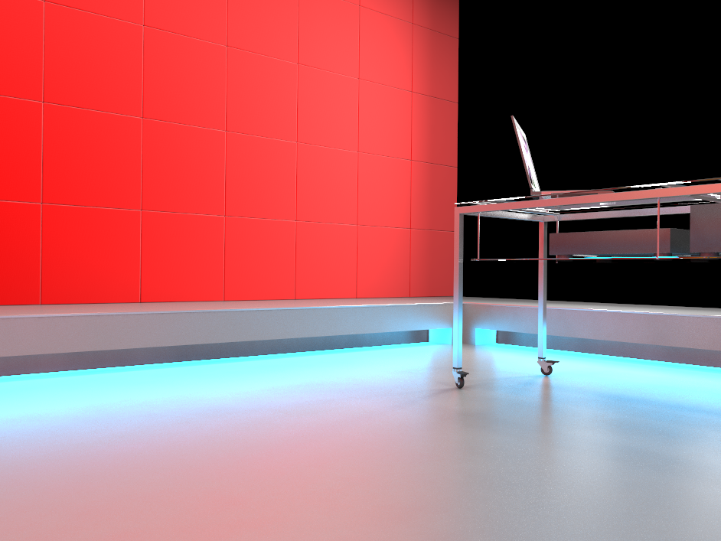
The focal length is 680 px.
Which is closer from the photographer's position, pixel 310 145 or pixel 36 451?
pixel 36 451

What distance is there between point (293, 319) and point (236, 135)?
132 centimetres

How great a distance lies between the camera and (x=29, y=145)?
10.9 feet

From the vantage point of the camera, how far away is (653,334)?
3201 millimetres

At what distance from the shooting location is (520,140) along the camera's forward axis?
2380 millimetres

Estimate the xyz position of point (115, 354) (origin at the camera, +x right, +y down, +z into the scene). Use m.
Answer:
(-1.07, 0.37, 3.00)

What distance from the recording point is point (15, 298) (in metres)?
3.29

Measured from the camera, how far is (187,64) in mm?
3844

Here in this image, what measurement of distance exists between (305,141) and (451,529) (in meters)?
3.50

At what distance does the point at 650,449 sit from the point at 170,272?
9.19 feet

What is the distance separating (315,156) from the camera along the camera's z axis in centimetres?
441

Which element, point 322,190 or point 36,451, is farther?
point 322,190

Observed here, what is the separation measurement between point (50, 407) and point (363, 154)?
299 cm

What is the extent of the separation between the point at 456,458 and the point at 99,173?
8.85 feet

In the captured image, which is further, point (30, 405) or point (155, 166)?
point (155, 166)

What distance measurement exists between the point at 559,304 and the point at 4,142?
10.0 feet

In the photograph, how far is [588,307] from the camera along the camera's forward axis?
371 centimetres

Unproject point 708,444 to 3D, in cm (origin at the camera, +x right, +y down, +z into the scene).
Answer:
(88, 44, 170)

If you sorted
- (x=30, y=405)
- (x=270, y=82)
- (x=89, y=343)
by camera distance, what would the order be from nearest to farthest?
(x=30, y=405) < (x=89, y=343) < (x=270, y=82)

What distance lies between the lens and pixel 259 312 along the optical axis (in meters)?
3.22

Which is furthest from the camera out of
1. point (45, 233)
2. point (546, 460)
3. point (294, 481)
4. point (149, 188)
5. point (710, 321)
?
point (149, 188)

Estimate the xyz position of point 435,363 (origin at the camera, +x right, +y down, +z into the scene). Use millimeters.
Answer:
(359, 440, 3223)

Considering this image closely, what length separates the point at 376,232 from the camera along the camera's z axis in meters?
4.74
